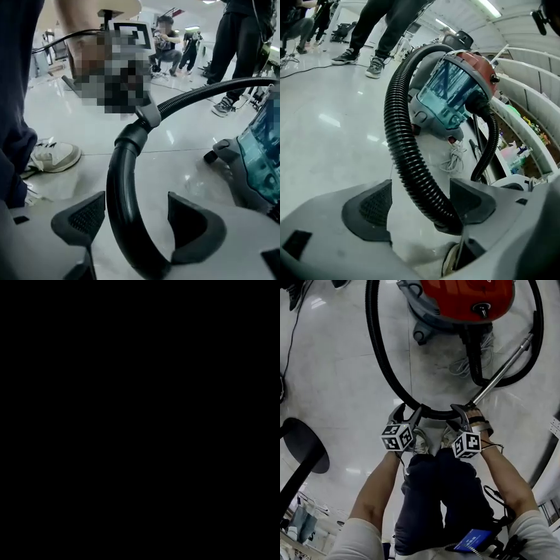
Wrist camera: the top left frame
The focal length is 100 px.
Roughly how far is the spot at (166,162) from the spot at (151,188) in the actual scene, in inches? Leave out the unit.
4.0
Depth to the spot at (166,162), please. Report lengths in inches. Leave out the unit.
11.8
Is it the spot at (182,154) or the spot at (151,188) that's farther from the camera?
spot at (182,154)
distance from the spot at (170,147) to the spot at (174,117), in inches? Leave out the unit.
8.9
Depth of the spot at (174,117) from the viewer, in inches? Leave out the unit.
19.7
